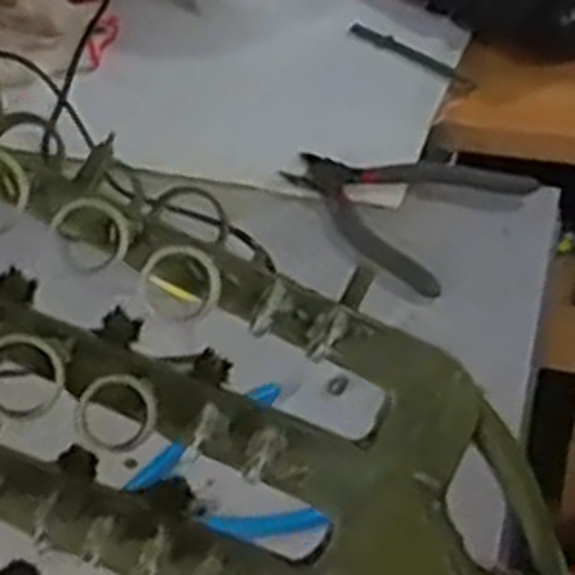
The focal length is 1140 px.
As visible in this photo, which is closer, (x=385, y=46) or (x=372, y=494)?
(x=372, y=494)

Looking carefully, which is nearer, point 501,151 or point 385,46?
point 501,151

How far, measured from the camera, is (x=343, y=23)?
3.314 ft

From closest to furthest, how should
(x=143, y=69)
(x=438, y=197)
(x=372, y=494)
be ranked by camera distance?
(x=372, y=494)
(x=438, y=197)
(x=143, y=69)

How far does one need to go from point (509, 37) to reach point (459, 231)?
0.878 feet

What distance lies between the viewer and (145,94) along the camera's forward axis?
89.7cm

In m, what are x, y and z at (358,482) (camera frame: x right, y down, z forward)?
(0.021, 0.058, 0.341)

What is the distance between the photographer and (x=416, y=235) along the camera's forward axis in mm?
789

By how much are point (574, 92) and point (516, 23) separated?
0.112 m

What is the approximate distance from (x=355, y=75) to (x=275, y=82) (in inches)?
2.76

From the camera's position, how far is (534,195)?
795 millimetres

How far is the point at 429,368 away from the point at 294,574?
2.89 inches

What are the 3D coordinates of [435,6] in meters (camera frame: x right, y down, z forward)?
(0.131, -0.249, 0.997)

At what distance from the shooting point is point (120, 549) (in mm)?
339

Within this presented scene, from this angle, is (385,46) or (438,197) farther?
(385,46)

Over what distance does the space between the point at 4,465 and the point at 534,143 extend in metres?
0.617

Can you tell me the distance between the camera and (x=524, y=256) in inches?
30.70

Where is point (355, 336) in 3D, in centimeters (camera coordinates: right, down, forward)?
(2.0, 1.4, 34.2)

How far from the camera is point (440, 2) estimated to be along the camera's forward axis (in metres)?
0.995

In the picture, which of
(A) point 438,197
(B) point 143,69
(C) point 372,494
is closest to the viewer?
(C) point 372,494

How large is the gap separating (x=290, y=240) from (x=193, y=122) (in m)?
0.152

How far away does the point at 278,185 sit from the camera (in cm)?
82.4

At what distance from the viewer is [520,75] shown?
90.8 cm
